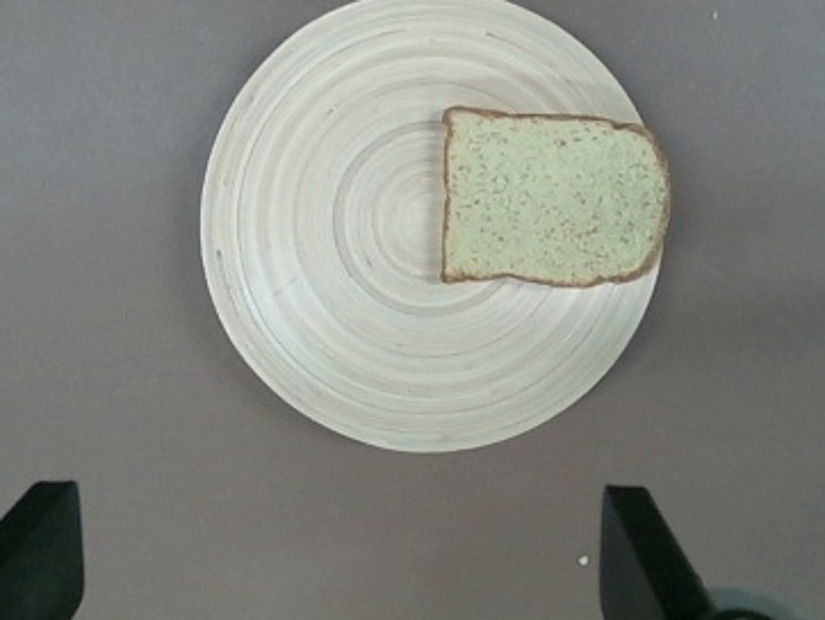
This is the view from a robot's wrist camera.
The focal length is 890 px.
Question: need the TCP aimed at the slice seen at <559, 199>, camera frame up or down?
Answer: up

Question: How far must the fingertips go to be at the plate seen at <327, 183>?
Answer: 0.441 metres

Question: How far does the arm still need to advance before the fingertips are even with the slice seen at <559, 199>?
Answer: 0.407 metres

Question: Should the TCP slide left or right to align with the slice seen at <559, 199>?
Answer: right

